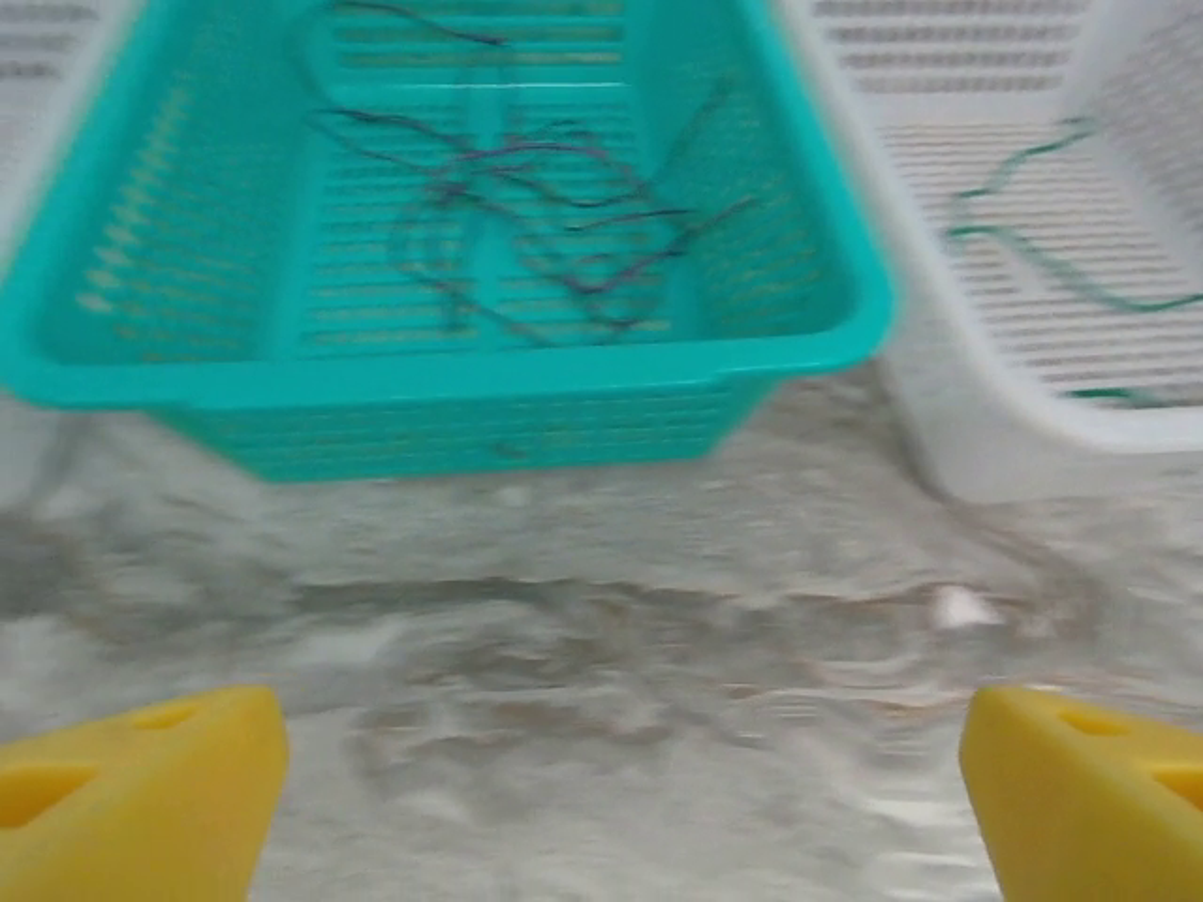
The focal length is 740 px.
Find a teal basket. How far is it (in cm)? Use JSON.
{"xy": [452, 376], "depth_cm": 19.6}
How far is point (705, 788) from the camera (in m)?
0.24
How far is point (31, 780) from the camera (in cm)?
7.2
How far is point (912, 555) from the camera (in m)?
0.29
